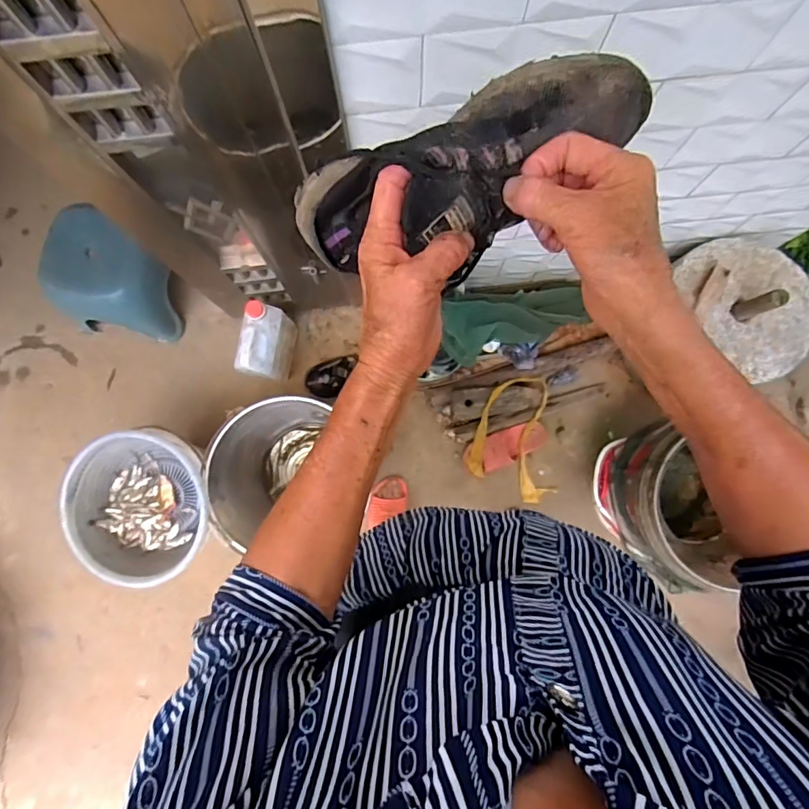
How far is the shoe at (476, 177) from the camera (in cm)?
29.9
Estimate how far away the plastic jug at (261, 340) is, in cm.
113.6
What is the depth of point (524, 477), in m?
1.18
